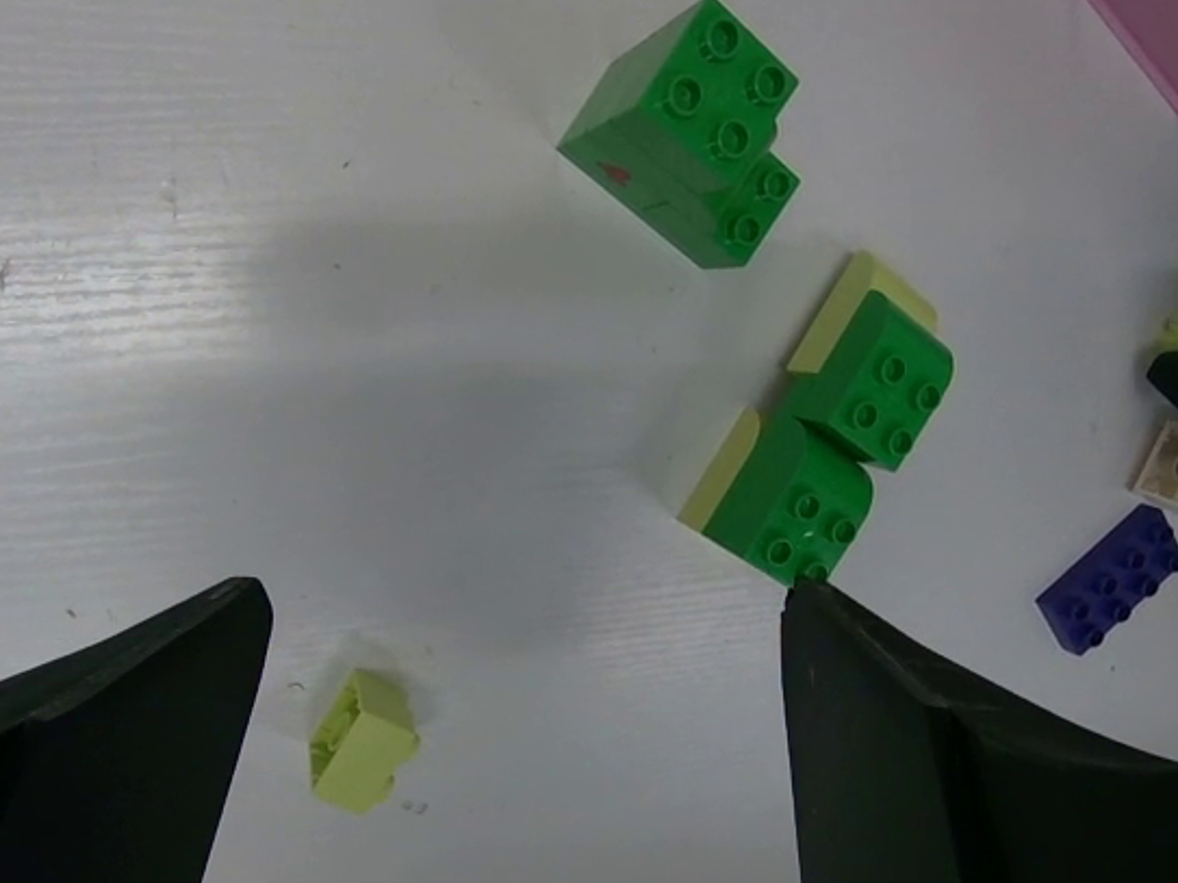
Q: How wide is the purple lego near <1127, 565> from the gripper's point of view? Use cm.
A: Around 3.1 centimeters.
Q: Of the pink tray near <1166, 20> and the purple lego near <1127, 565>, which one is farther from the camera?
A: The purple lego.
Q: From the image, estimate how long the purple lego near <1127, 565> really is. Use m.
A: Around 0.067 meters.
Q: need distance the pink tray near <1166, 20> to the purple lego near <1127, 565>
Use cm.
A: Around 20.3 centimeters.
